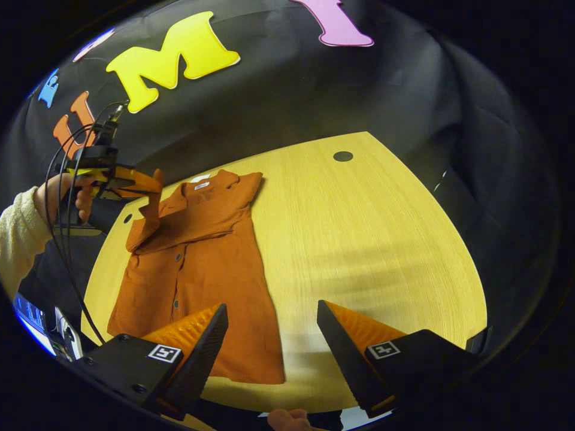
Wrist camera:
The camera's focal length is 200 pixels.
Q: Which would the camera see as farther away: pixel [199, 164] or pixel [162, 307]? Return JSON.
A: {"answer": "pixel [199, 164]"}
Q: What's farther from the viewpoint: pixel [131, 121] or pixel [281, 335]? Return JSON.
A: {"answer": "pixel [131, 121]"}
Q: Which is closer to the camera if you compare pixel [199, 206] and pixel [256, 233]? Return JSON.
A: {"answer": "pixel [256, 233]"}
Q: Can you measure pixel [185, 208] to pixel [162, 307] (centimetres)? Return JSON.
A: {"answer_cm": 32.2}
